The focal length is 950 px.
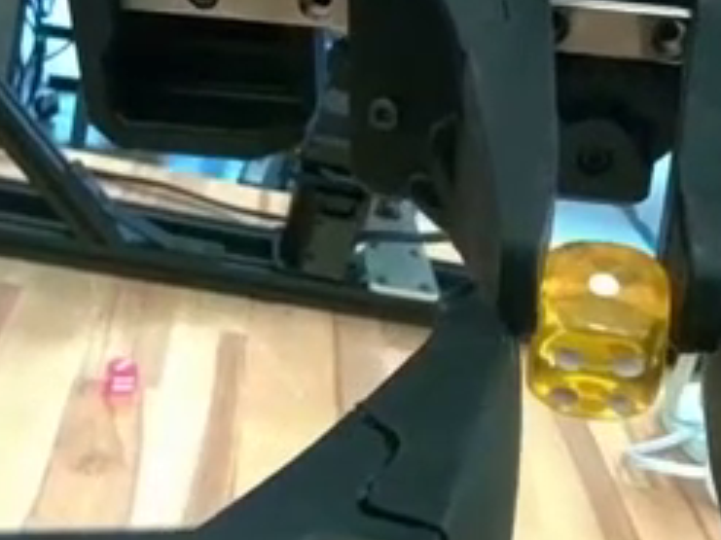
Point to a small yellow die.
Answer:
(596,331)

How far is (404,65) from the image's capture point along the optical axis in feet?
0.48

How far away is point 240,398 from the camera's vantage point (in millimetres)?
559

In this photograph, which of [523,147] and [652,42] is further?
[652,42]

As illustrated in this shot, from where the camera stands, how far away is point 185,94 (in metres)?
0.18

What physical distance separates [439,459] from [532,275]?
2.8cm

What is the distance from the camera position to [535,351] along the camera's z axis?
9.3 cm

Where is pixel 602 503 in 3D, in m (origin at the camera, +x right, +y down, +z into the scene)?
(0.139, 0.133, 0.542)

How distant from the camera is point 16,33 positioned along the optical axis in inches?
67.06

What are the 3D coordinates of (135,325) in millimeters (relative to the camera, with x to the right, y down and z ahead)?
(-128, 31, 598)

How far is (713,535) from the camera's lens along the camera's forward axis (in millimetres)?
535

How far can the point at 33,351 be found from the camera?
55.4 cm

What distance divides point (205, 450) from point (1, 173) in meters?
0.28

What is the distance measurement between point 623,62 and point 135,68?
0.09 m

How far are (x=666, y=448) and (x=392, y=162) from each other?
484 millimetres

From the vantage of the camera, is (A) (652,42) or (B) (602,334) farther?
(A) (652,42)

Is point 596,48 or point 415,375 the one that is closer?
point 415,375

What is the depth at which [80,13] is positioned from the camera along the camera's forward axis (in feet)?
0.55
